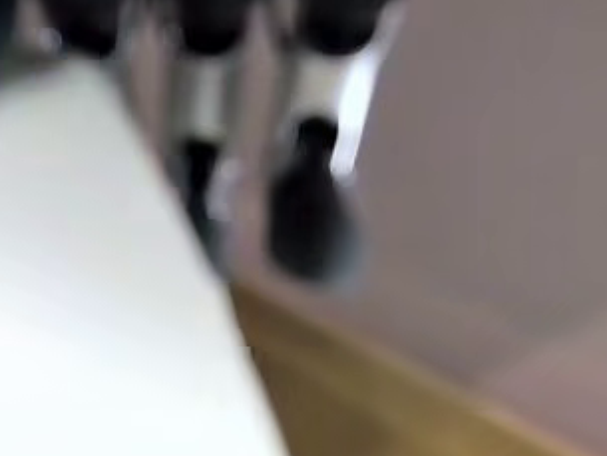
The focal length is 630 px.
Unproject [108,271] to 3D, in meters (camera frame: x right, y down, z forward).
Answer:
(-0.020, 0.004, 0.063)

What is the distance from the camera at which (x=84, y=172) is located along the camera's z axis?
0.216 feet

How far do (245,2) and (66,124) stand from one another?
39 millimetres

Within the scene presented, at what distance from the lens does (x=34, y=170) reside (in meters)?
0.06

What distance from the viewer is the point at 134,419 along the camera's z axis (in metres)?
0.06

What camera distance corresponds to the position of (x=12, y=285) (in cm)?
5.7

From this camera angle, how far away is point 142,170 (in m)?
0.07

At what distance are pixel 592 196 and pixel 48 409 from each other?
0.19m

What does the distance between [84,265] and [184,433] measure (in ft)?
0.07

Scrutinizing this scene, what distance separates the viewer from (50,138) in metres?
0.07

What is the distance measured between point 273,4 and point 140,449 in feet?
0.24

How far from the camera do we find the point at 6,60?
63 millimetres

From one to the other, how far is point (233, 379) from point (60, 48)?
0.08 m

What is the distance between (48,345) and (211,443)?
19 millimetres

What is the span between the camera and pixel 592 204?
21.4 centimetres

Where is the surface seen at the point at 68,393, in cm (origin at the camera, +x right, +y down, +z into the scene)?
(-2.2, 1.6, 5.6)

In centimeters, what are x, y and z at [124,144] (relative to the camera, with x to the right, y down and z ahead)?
(-2.0, -1.0, 7.1)

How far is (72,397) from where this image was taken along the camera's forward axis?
0.06 m
